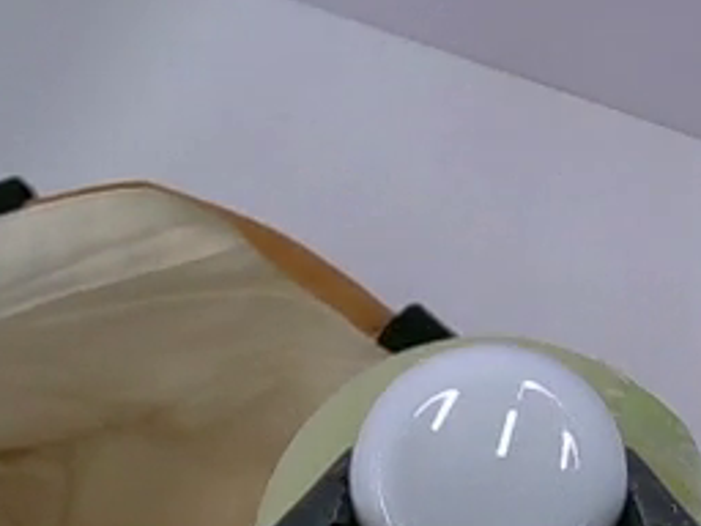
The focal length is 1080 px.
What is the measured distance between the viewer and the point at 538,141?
29.11 inches

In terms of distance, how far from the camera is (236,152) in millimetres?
735

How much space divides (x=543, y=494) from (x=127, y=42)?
2.348ft

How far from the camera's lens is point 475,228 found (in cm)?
70.4

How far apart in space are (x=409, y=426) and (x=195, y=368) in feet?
1.262

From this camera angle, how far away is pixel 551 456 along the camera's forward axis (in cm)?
11.2

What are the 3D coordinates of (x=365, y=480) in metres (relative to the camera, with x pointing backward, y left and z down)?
(-0.116, -0.002, 0.023)

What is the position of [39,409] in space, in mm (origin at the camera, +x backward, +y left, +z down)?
(-528, 143, 69)

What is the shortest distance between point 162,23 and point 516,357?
710 millimetres

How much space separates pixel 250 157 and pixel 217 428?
0.730ft

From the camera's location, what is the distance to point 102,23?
792 millimetres

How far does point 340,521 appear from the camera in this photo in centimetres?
11.6

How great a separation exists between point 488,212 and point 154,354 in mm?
300

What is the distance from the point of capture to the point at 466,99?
75.8 cm

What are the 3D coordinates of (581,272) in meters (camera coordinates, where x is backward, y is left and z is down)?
(-0.686, -0.151, 0.006)

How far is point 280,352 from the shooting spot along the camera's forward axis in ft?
1.496

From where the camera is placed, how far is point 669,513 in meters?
0.112
